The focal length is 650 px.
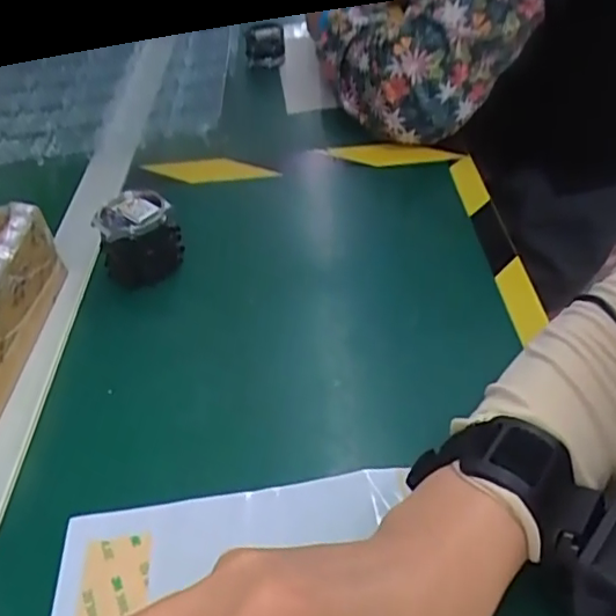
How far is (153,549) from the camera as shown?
0.302 m

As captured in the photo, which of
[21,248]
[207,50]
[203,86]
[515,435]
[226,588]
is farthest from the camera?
[207,50]

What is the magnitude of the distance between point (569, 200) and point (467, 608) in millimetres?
637

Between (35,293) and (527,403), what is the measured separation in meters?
0.305

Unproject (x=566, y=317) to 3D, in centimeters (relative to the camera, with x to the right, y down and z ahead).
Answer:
(12.6, 0.5, 31.9)

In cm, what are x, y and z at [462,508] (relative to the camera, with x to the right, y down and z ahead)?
(5.6, 7.3, 23.6)

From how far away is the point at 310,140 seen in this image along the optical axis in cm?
60.0

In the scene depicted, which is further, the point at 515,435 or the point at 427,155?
the point at 427,155

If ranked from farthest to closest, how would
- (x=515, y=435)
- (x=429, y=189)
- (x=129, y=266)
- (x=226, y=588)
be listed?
(x=429, y=189) > (x=129, y=266) > (x=515, y=435) > (x=226, y=588)

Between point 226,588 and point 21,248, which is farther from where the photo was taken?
point 21,248

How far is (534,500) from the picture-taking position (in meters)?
0.239

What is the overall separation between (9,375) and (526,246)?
585mm

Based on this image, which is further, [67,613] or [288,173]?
[288,173]

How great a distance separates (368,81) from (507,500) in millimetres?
422

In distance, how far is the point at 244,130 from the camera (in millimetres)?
604

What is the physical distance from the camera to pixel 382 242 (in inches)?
21.01

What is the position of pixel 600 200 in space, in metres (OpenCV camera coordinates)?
(0.344, -0.126, 0.768)

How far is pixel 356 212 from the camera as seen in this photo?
0.541 m

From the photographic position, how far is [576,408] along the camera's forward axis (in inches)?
10.77

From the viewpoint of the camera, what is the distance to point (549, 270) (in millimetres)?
807

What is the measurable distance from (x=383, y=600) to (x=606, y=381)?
14.7 centimetres

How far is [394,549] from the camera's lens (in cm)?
22.4

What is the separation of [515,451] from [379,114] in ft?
1.260
